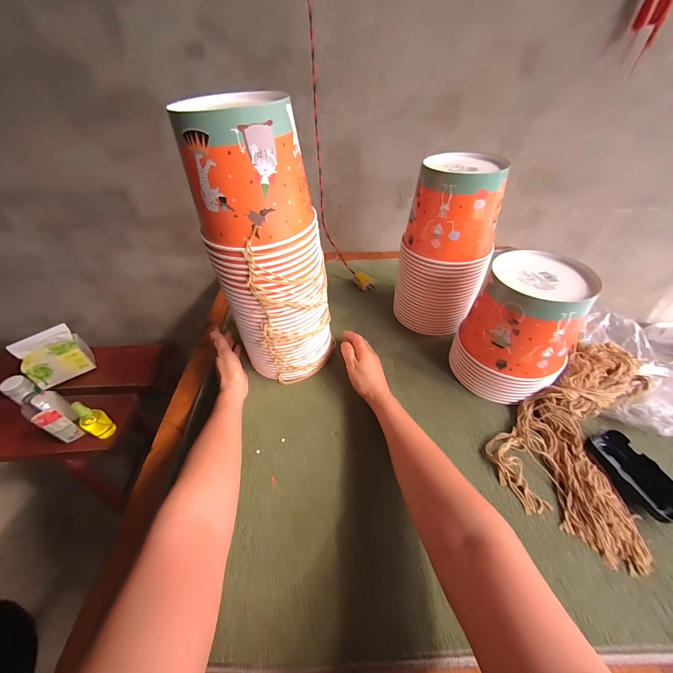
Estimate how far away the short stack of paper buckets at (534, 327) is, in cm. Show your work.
Endpoints: (557, 255), (485, 400)
True size ≈ 25.6 cm
Size in the image = √((557 - 485)² + (400 - 255)²) = 162 px
Focal length ≈ 290 px
Distance = focal length × true size / size in the image = 290 × 25.6 / 162 = 45.8 cm
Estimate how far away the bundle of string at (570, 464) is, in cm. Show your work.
Endpoints: (614, 343), (616, 570)
True size ≈ 33.3 cm
Size in the image = √((616 - 614)² + (570 - 343)²) = 227 px
Distance = focal length × true size / size in the image = 290 × 33.3 / 227 = 42.5 cm
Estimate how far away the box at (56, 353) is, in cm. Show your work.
Endpoints: (20, 371), (85, 342)
True size ≈ 19.6 cm
Size in the image = √((85 - 20)² + (371 - 342)²) = 71 px
Distance = focal length × true size / size in the image = 290 × 19.6 / 71 = 80.1 cm
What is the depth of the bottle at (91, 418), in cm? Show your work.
Endpoints: (70, 404), (116, 430)
True size ≈ 12.3 cm
Size in the image = √((116 - 70)² + (430 - 404)²) = 53 px
Distance = focal length × true size / size in the image = 290 × 12.3 / 53 = 67.3 cm
